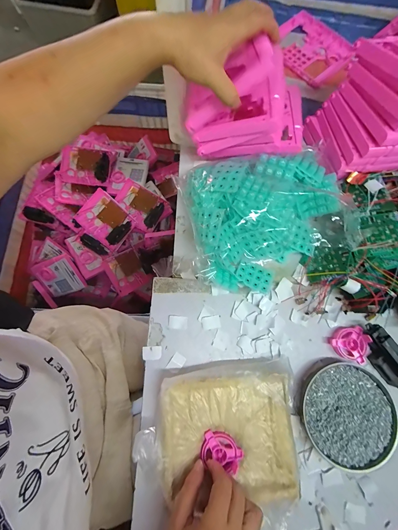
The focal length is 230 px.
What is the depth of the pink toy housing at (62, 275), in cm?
78.6
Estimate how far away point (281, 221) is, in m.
0.330
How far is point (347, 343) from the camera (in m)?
0.356
